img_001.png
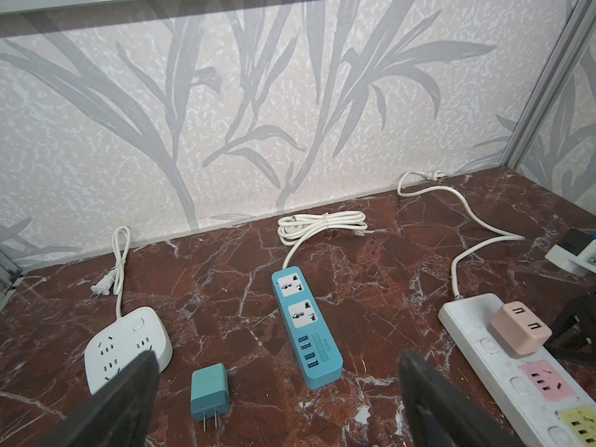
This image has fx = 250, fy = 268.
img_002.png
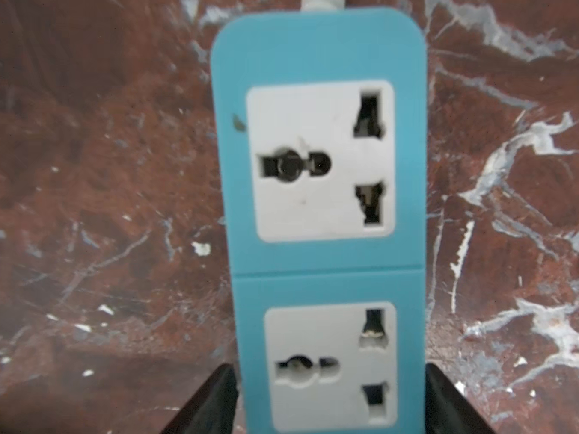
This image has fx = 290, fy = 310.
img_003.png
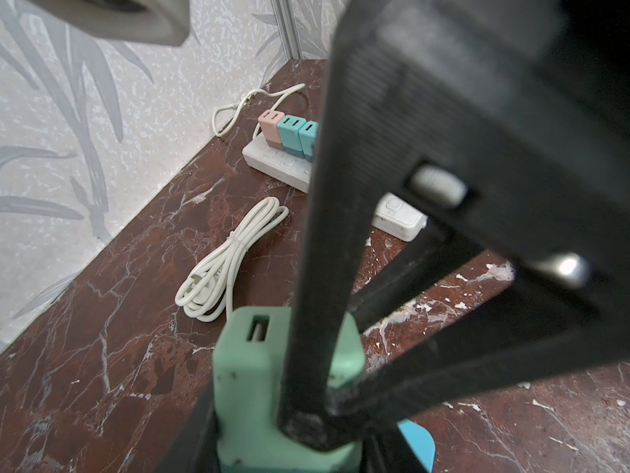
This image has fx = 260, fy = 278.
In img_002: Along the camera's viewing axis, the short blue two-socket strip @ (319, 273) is 72 mm out.
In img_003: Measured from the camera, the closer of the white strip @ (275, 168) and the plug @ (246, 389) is the plug.
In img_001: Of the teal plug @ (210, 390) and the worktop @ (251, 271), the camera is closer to the teal plug.
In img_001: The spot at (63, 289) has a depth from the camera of 436 mm.
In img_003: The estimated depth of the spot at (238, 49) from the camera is 581 mm.
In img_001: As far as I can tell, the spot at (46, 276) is 459 mm from the camera.
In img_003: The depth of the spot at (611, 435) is 197 mm.
